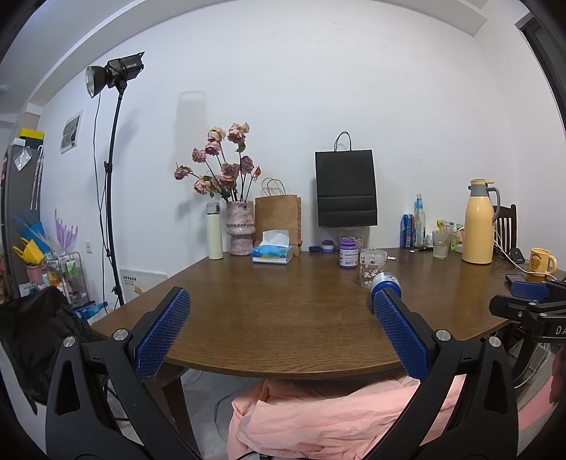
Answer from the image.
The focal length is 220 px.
Camera-to-spot at pixel (173,223) range? [mm]
Answer:
1082 mm
Estimate the true distance between the spot at pixel (432,68) and the spot at pixel (173,223). [mm]
Answer:
1840 mm
What distance separates the spot at pixel (387,382) from the camera? [mm]
Answer:
243 mm
Please give distance of the spot at pixel (387,382) from the spot at pixel (285,298). [mm]
Answer:
297 mm
